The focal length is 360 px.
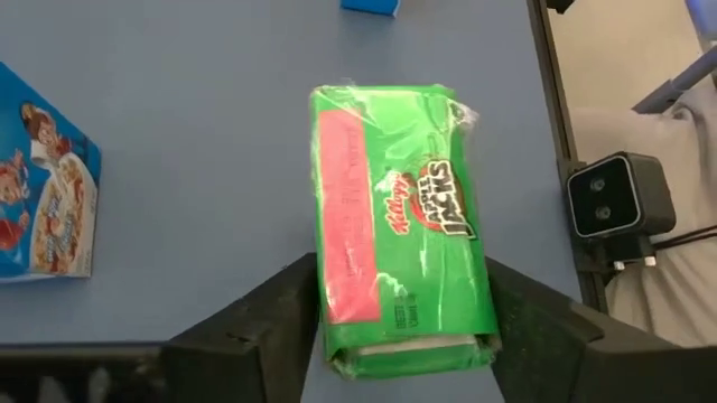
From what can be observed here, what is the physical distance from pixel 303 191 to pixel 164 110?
0.317 ft

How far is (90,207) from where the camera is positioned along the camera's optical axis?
0.607 ft

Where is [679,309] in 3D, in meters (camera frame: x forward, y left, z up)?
(0.468, -0.415, -0.136)

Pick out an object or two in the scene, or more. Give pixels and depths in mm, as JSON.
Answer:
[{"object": "green cereal box", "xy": [391, 213], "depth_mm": 90}]

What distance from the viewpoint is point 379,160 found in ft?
0.31

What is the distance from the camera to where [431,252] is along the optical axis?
0.288 ft

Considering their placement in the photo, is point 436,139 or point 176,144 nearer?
point 436,139

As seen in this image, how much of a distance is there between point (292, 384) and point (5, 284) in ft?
0.60

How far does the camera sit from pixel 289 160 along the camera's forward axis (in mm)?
221

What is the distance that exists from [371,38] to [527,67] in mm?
127

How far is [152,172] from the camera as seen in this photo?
7.96 inches

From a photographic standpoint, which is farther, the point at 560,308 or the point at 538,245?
the point at 538,245

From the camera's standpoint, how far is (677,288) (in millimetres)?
479

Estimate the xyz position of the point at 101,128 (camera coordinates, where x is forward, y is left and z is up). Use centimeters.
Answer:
(20.5, 14.8, 4.4)

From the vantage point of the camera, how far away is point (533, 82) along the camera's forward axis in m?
0.28

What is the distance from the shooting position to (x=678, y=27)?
1.50 metres

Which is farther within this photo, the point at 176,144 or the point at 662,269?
the point at 662,269

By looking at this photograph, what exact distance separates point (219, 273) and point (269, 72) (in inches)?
5.24
